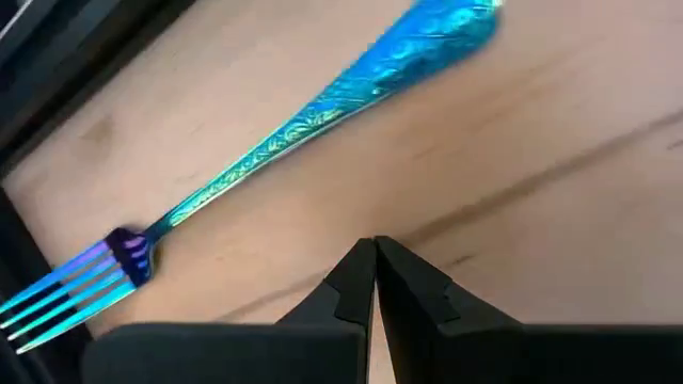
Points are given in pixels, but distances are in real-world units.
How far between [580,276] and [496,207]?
0.03 meters

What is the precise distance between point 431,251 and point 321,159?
0.04 m

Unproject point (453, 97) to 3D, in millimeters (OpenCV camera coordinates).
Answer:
(29, -26, 92)

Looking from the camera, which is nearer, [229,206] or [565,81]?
[565,81]

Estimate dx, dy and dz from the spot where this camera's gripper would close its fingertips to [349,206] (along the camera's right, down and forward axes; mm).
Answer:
(-8, -16, -3)

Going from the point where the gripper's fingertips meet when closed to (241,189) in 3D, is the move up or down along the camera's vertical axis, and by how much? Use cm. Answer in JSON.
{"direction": "up", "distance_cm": 2.1}

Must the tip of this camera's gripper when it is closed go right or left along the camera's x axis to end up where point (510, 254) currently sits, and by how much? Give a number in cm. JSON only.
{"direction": "right", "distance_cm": 3.6}

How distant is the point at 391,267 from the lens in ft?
0.28

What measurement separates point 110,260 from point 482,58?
0.14 metres

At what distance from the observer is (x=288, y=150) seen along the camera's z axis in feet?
0.35

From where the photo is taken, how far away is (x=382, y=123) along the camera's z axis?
0.10 metres

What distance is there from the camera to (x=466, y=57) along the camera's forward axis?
0.09 metres

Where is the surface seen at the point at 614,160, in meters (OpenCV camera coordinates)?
(0.067, -0.009, 0.084)

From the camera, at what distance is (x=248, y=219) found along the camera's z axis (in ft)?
0.39

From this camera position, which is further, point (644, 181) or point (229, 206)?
point (229, 206)

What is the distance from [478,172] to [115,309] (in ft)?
0.51

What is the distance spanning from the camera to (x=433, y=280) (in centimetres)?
7.4

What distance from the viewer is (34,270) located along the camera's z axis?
15.0 centimetres

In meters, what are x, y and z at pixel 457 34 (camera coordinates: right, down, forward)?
(0.029, -0.041, 0.088)

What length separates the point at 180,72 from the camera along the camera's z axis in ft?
0.37

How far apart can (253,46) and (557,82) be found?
84mm

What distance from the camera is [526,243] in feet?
0.31

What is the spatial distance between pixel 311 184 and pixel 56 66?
9.0 cm

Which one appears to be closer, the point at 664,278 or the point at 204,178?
the point at 664,278

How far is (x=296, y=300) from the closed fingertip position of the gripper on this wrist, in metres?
0.03
